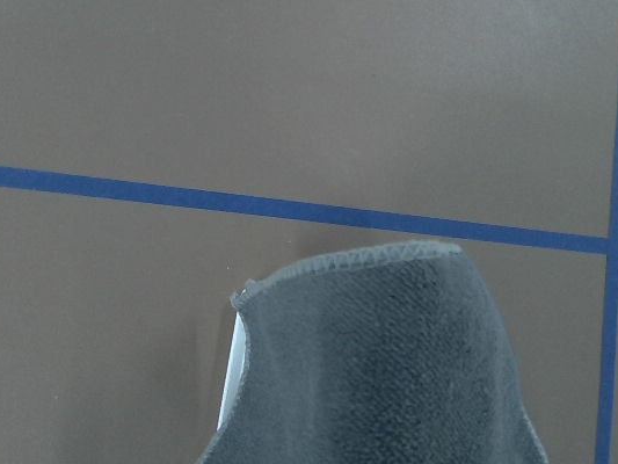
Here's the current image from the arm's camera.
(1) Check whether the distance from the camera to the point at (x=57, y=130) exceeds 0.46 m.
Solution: no
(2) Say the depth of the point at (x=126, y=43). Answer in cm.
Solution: 28.4
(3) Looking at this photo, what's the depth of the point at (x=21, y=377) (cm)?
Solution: 27.1
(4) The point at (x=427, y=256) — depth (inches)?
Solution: 6.7
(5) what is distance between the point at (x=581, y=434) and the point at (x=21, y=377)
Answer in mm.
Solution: 316
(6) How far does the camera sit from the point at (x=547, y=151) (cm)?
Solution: 32.6
